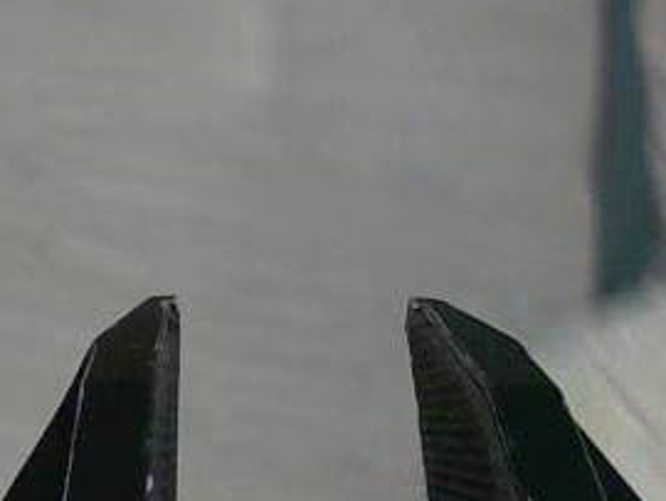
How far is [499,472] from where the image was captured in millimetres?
82

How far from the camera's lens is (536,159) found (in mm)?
959

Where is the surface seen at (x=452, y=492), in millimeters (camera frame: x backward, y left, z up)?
(-93, -10, -21)

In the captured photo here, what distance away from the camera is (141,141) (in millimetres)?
921

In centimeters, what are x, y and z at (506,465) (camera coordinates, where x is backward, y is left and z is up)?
(-8.1, -1.3, -1.6)

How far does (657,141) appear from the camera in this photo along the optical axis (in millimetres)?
724

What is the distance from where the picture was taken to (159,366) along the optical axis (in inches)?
3.64

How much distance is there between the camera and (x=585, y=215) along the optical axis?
3.029ft

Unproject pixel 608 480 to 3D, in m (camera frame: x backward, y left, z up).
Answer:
(-0.081, -0.021, -0.017)

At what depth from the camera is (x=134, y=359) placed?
0.091 metres

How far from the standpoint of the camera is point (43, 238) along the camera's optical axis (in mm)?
852

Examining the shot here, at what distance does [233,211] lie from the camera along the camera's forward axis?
88.6 centimetres
